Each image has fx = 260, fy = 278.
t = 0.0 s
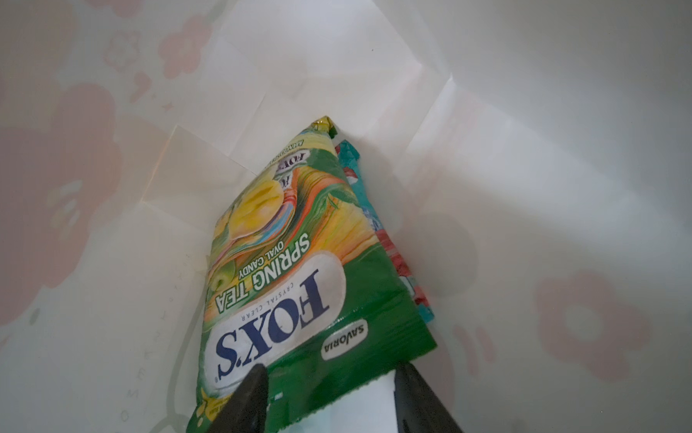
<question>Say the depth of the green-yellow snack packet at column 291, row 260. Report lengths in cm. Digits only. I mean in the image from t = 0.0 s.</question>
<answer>14.2</answer>
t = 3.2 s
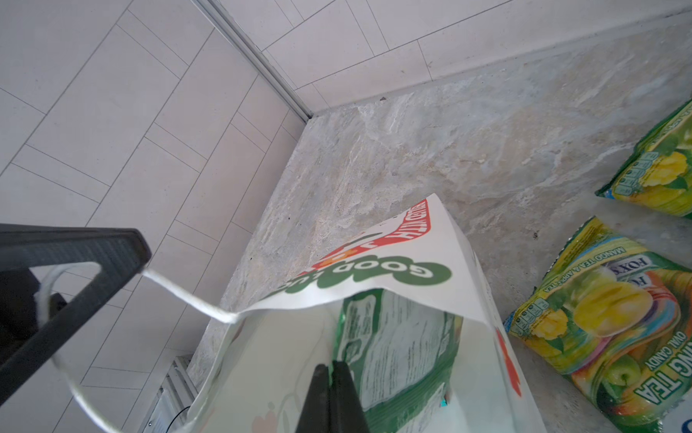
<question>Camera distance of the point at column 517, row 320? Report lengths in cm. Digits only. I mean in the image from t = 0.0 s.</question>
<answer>14.0</answer>
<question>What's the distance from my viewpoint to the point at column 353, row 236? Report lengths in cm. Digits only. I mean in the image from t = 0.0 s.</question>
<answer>12.4</answer>
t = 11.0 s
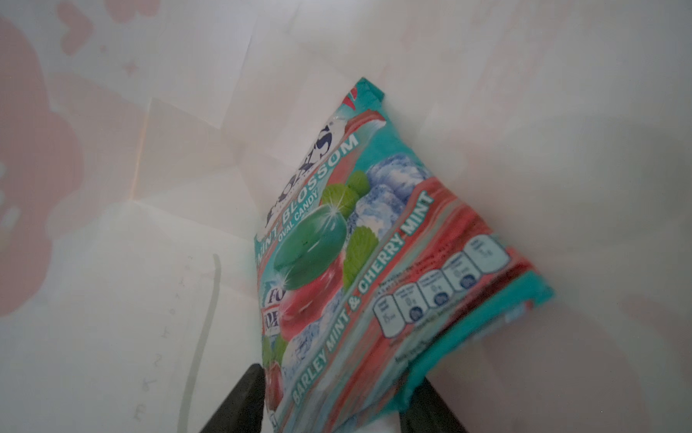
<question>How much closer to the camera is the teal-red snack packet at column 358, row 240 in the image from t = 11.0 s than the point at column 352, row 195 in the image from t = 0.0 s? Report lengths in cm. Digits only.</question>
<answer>4.2</answer>
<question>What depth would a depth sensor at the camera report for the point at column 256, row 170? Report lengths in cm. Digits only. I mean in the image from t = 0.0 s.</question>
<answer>22.1</answer>
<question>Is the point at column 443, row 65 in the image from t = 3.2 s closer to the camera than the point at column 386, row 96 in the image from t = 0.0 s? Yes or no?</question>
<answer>no</answer>
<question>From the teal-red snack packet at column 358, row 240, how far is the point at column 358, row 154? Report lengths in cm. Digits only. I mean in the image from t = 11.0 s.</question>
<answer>3.8</answer>
